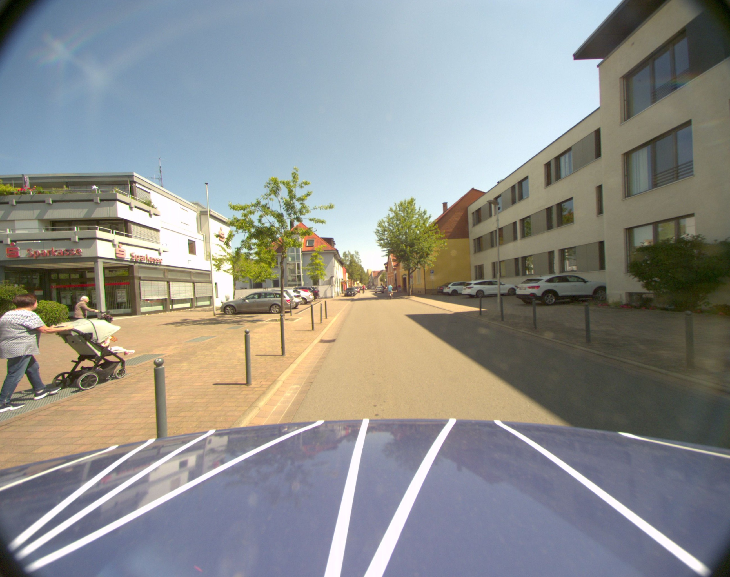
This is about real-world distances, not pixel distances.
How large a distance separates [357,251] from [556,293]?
3457 cm

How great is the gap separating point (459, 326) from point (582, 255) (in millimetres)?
12901

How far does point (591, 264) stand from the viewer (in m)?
15.8

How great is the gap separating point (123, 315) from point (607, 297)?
87.1 feet

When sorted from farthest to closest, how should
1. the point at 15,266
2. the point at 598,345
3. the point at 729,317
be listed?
the point at 15,266
the point at 729,317
the point at 598,345

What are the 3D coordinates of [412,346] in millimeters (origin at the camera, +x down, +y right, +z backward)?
(1502, 1263, -7030)

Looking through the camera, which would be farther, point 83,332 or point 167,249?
point 167,249

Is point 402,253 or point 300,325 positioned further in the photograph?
point 402,253

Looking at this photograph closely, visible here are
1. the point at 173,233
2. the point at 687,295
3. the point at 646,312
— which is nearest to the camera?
the point at 687,295

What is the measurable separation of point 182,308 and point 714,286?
2872 cm

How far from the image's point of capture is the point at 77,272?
630 inches

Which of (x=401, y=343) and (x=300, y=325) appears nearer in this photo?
(x=401, y=343)

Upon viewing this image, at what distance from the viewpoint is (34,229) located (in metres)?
15.4

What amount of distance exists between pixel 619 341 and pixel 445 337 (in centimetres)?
409

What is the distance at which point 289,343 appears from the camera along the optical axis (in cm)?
810

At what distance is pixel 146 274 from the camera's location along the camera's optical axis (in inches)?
677

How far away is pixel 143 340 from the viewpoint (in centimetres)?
913

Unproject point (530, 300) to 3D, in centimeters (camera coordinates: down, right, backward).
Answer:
(49, 861, -1344)

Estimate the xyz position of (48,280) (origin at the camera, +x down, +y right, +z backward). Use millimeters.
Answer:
(-688, -19661, -15836)

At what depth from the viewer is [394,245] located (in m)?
29.9

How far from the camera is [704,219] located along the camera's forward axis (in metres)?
8.59

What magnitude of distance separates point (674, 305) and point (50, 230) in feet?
102

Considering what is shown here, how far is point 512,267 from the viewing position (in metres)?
24.1
